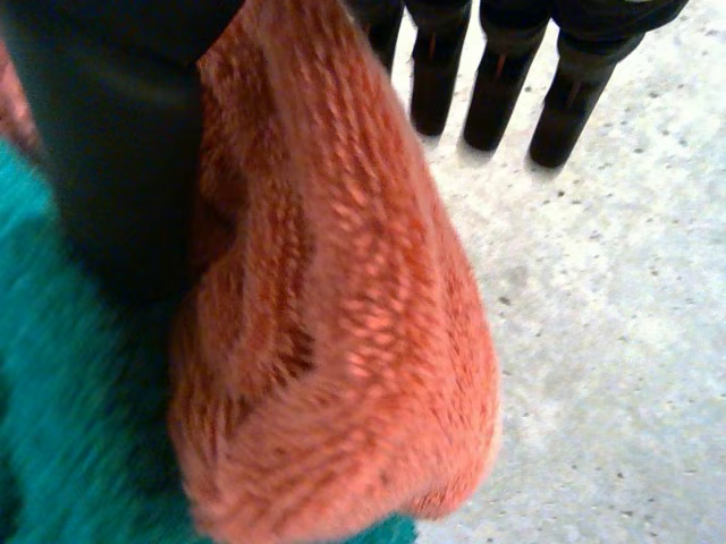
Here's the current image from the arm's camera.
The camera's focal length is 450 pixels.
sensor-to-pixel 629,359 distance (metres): 0.498
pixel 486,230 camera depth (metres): 0.517
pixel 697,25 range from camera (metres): 0.541
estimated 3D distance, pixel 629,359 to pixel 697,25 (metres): 0.417
